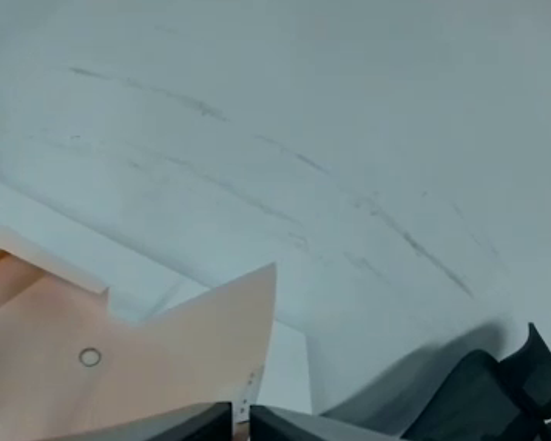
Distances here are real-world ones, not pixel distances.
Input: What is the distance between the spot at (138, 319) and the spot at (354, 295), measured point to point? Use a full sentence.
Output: The distance of the spot at (138, 319) from the spot at (354, 295) is about 0.424 m.
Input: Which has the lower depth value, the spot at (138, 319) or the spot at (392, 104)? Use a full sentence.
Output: Comparing the spot at (138, 319) and the spot at (392, 104), the smaller distance from the camera belongs to the spot at (138, 319).
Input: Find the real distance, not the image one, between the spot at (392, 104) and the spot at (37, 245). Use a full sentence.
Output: The direct distance between the spot at (392, 104) and the spot at (37, 245) works out to 0.662 m.
